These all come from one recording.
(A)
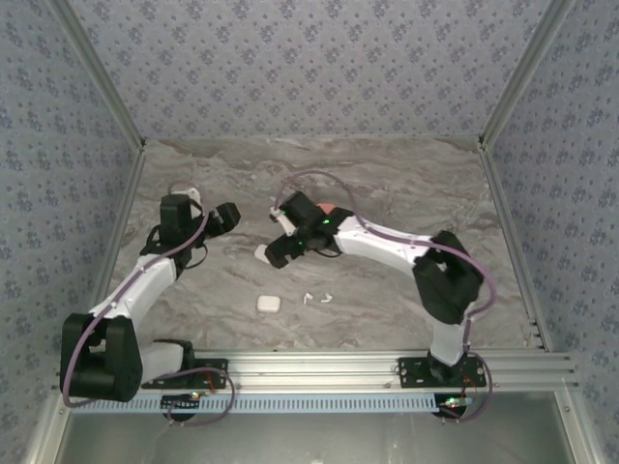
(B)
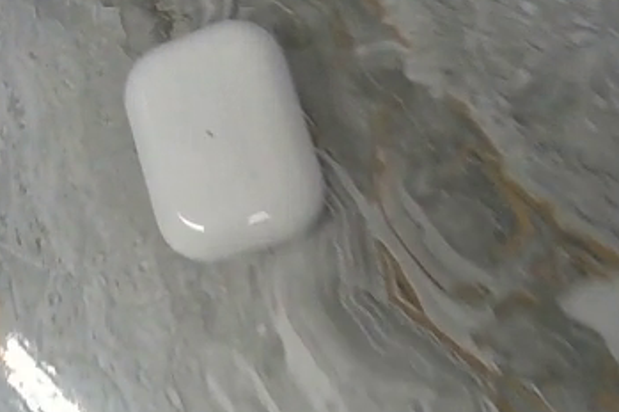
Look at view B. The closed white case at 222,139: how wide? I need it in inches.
1.7 inches
